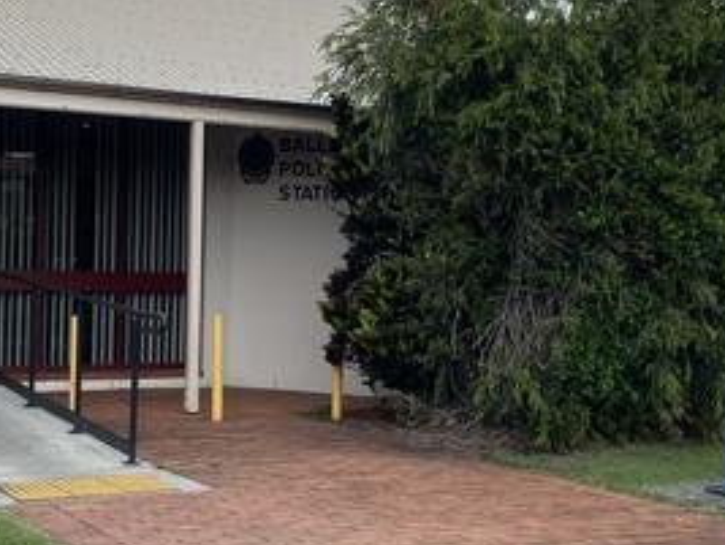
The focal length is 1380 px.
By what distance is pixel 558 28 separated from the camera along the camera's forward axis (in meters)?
10.3

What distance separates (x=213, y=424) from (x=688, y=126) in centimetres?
448

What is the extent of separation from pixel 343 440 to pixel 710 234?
127 inches

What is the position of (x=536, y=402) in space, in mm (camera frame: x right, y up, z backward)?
(1280, -960, -10169)

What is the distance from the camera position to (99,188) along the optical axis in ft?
43.8

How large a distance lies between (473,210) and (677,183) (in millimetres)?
1552

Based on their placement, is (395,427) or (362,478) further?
(395,427)

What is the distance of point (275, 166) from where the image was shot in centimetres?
1401

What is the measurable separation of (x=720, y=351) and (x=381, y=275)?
2.69 metres

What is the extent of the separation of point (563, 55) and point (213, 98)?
3.07 meters

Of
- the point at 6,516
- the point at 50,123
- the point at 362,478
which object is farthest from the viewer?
the point at 50,123

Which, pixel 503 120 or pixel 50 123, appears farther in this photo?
pixel 50 123

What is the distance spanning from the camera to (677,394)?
1039 centimetres

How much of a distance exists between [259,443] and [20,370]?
135 inches

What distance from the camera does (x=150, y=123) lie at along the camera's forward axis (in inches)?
536

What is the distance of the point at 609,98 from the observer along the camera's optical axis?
1018 cm

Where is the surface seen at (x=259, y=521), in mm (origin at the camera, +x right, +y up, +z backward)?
(-565, -1366, -7525)

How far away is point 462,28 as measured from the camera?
10.4m

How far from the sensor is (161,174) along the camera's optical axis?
13.7 metres

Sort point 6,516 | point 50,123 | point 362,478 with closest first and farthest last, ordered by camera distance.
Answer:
point 6,516 < point 362,478 < point 50,123

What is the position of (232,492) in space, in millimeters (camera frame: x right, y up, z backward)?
(-793, -1336, -8362)

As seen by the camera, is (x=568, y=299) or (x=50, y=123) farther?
(x=50, y=123)

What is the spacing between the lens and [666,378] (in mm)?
10306
